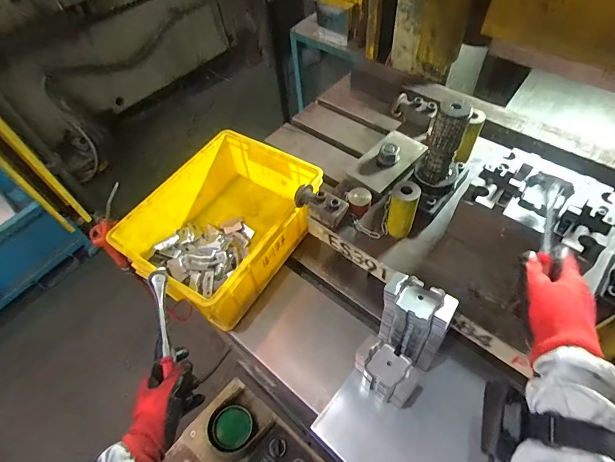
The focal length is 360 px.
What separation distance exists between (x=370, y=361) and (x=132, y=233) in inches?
19.16

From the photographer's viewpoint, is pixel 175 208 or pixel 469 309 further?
pixel 175 208

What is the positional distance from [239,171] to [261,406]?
50.9cm

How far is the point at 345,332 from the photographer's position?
64.2 centimetres

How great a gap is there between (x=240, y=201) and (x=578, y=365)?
68.0 centimetres

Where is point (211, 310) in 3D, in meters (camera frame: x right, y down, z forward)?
(-0.153, 0.126, 0.574)

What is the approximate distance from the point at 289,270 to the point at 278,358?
17.3 centimetres

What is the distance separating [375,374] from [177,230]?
480 millimetres

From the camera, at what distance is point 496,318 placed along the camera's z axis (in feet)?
1.666

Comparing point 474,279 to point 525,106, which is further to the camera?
point 525,106

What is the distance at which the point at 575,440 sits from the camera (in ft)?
0.957

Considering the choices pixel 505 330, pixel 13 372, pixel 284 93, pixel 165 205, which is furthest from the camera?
pixel 284 93

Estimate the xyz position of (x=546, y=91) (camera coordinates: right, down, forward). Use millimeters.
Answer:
(734, -428, 1109)

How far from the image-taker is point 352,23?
1.375m

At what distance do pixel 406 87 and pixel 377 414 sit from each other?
2.546ft

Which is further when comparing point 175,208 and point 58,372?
point 58,372

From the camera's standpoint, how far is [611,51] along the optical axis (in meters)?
0.270

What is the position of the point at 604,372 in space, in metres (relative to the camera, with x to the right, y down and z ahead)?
(0.250, 0.119, 0.305)

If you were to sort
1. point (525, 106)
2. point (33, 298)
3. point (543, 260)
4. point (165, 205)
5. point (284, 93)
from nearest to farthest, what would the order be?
1. point (543, 260)
2. point (165, 205)
3. point (525, 106)
4. point (33, 298)
5. point (284, 93)

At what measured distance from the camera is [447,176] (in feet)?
1.984

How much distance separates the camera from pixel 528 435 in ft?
1.041

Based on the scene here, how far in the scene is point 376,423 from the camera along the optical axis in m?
0.583

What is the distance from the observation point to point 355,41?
136.5cm
